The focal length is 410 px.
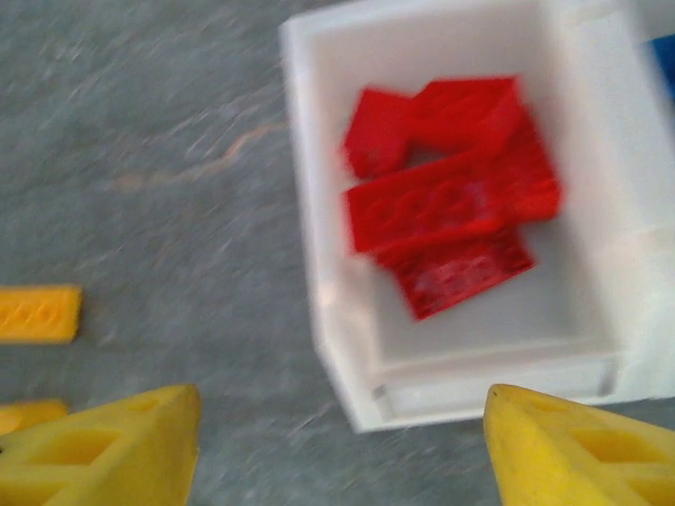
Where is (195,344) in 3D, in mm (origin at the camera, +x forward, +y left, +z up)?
(240, 85, -55)

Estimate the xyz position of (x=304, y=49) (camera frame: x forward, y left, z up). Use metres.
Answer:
(0.176, 0.016, 0.086)

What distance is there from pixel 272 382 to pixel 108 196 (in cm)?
16.8

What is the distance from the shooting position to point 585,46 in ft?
0.494

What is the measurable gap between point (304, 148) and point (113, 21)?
0.249 m

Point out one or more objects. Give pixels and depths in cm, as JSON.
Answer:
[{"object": "red bin", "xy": [316, 211], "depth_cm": 15.8}, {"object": "red legos", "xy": [454, 221], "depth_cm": 17.2}]

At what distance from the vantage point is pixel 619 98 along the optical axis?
144 mm

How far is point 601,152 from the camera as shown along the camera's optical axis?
0.470 feet

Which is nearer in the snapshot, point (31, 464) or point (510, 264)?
point (31, 464)

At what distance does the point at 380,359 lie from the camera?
0.697 feet

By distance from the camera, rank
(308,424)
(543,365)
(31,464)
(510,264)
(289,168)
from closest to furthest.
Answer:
(31,464), (543,365), (510,264), (308,424), (289,168)

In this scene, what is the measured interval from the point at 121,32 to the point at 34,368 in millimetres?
243

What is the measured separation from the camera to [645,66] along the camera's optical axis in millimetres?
144

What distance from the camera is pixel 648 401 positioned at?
190mm

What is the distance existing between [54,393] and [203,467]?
10.9 cm

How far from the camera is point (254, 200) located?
25.2cm

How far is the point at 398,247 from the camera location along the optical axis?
186 mm

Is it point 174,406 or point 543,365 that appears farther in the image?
point 543,365
